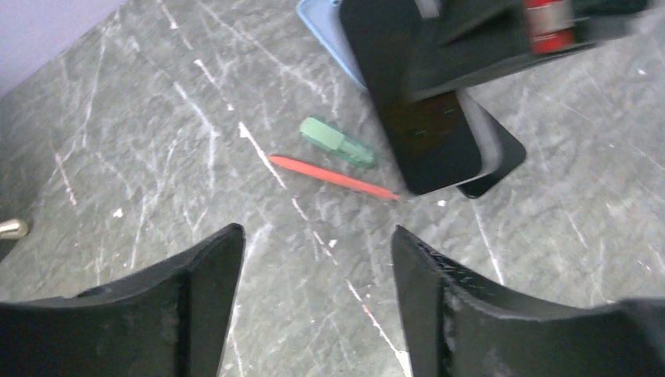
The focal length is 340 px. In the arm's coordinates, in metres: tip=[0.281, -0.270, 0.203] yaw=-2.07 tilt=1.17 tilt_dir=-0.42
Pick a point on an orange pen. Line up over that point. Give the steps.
Orange pen: at (314, 172)
Spot straight below the gripper: (363, 261)
Offset right in the picture ≈ -0.046 m
Offset up in the picture ≈ 0.089 m
Picture right, in the arm's axes = (cos(yaw), sin(yaw)) = (cos(-2.07), sin(-2.07)) = (-0.479, -0.878)
Picture up, in the arm's axes = (-sin(yaw), cos(yaw)) = (0.878, -0.479)
Move = offset right · picture right + offset up · picture up = -0.046 · (-0.479, -0.878) + 0.089 · (0.878, -0.479) = (0.100, -0.002) m
Goal = tip + move = (0.281, -0.270) + (0.100, -0.002) = (0.381, -0.272) m
Length of the move = √(0.100² + (-0.002)²) = 0.100 m
Lined up before the move (within 0.02 m)? 0.100 ≥ 0.02, so no
